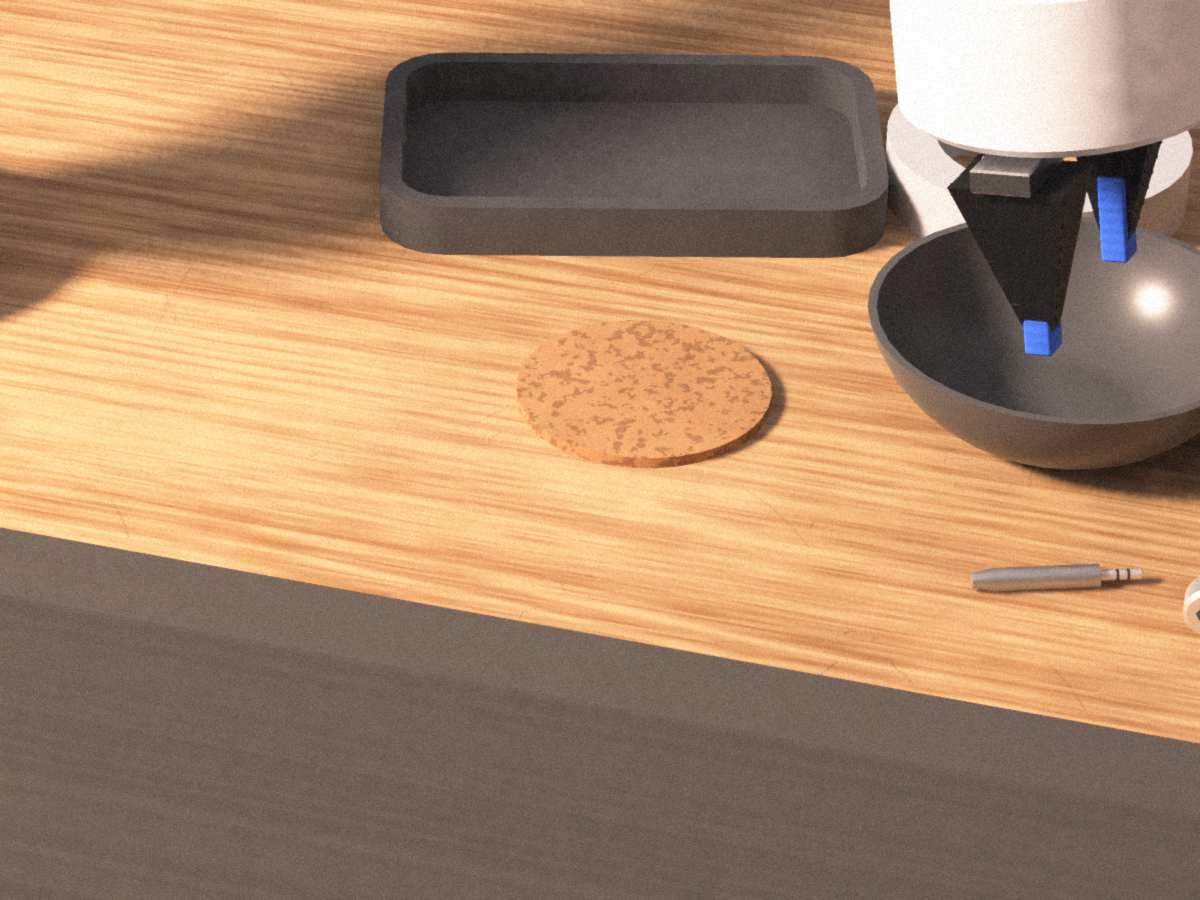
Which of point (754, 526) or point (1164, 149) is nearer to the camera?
point (754, 526)

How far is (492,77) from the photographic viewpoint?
1.411m

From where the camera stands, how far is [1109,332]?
4.175ft

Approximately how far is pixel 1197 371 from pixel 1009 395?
6.3cm

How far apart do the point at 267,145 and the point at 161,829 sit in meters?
0.703

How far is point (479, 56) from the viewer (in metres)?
1.411

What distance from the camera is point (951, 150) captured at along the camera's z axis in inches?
54.72

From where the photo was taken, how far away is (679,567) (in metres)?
1.170

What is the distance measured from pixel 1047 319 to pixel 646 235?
44.0 centimetres

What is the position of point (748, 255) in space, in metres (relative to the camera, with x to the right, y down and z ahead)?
(0.053, -0.070, 1.329)

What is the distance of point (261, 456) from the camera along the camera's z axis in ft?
3.996

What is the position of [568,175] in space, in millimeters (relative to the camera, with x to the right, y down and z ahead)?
(-12, -101, 1370)

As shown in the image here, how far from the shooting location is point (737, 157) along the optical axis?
1.384 m

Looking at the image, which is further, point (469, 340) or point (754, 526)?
point (469, 340)

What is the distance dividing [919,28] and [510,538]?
0.349 meters

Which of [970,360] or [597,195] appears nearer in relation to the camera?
[970,360]

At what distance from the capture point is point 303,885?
2.338 ft
